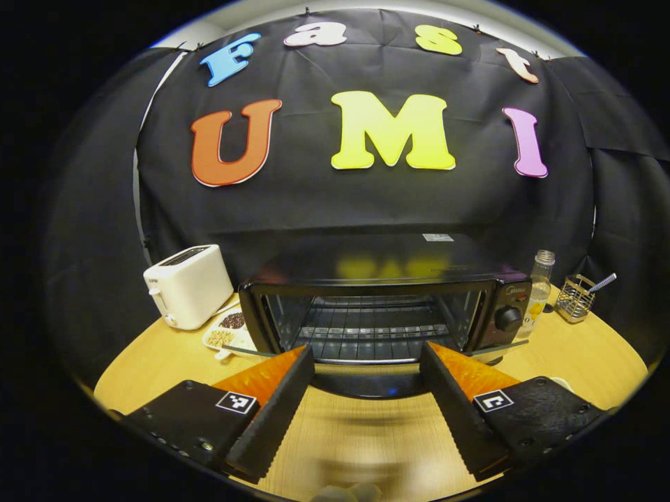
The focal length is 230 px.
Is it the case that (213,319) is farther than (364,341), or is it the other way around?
(213,319)

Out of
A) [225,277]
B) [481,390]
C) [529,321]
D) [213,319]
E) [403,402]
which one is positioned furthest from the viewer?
[225,277]

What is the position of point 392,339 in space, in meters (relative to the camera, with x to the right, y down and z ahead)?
(0.079, 0.144, 0.289)

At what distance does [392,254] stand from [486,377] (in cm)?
20.5

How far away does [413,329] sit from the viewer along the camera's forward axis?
11.95 inches

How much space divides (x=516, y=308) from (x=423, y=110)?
0.60 m

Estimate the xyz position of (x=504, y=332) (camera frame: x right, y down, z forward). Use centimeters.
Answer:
(19.2, 10.9, 18.6)

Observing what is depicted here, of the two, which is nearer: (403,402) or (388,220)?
(403,402)

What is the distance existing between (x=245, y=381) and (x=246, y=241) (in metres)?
0.53

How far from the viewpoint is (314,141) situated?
51.4cm

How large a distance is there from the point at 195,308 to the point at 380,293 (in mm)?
407

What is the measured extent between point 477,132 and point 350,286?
63.4cm

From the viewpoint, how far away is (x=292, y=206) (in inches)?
21.71

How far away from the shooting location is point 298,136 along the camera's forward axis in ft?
1.68

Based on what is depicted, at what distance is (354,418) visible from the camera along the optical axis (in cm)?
20.3

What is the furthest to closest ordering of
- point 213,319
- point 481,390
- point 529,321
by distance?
1. point 213,319
2. point 529,321
3. point 481,390

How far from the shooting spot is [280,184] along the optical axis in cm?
54.3

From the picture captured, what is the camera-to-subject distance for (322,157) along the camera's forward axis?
0.52 metres

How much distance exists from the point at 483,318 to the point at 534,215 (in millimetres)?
584

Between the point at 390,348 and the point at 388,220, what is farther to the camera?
the point at 388,220

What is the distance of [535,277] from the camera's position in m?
0.25

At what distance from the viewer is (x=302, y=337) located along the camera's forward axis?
0.31 metres

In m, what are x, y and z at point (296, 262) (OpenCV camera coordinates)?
(-0.047, 0.015, 0.265)
